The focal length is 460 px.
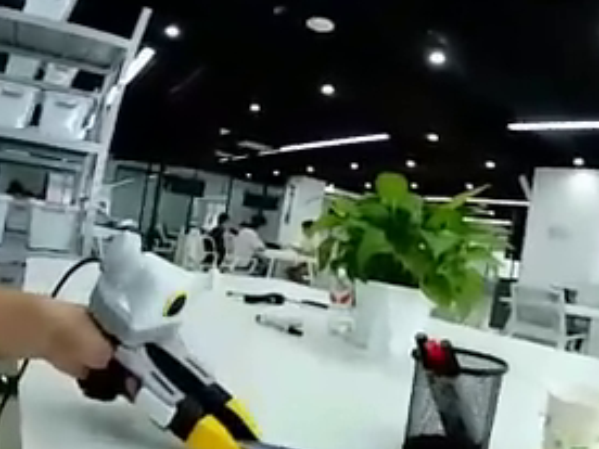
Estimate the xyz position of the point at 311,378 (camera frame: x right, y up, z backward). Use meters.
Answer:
(0.011, -0.208, -0.598)

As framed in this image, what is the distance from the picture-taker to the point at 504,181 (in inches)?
186.19

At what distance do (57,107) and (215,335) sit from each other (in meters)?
1.993

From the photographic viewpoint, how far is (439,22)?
10.407ft

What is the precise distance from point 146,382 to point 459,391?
0.252 m

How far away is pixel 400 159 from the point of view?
508.7 cm

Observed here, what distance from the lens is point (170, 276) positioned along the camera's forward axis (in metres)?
0.358

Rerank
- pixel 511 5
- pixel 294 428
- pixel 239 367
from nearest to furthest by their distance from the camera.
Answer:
pixel 294 428 → pixel 239 367 → pixel 511 5

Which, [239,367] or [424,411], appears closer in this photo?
[424,411]

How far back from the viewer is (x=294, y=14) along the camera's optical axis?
3510 millimetres

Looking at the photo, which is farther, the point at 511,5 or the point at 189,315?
the point at 511,5

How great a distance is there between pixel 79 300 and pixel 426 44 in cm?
346.8

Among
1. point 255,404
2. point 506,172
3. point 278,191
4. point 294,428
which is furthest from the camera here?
point 278,191

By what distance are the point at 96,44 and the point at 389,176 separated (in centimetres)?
206.7

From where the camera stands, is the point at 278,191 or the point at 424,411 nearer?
the point at 424,411

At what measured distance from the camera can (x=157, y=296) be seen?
34.7 centimetres

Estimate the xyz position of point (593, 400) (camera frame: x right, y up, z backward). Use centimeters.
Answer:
(25.8, -15.7, -32.4)

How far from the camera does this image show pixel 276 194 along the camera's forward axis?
5.589 meters

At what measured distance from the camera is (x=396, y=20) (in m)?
3.299

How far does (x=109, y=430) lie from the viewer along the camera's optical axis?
347mm

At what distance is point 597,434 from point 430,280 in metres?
0.494

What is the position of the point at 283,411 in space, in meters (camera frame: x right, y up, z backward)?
(-0.024, -0.195, -0.459)

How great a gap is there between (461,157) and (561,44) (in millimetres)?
2092
